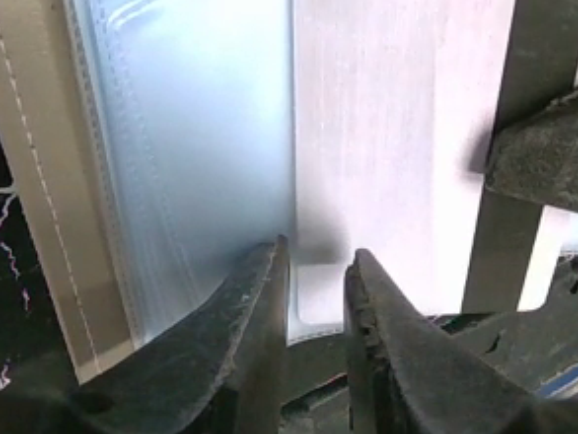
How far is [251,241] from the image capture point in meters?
0.14

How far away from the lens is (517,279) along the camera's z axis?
16.1 cm

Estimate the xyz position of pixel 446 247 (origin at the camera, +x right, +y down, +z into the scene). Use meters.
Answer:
(0.032, 0.006, 0.155)

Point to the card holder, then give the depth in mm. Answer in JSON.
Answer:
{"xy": [22, 75], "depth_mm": 104}

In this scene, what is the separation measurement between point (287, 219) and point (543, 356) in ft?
0.54

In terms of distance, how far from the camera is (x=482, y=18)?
4.83 inches

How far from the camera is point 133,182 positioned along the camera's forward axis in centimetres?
12.2

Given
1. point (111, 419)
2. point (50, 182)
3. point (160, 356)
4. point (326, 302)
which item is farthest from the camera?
point (326, 302)

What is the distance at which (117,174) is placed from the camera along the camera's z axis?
11.9 cm

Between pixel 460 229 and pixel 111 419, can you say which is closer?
pixel 111 419

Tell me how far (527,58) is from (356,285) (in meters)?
0.05

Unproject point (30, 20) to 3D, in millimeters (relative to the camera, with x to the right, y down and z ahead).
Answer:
(-34, -26, 100)

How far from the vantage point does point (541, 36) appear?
0.408ft

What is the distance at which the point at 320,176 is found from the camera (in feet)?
0.46

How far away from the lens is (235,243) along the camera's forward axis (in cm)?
14.1

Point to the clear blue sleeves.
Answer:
(180, 95)

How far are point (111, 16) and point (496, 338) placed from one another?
0.18 meters

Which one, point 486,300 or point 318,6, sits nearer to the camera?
point 318,6

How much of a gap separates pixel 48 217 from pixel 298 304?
2.28 inches
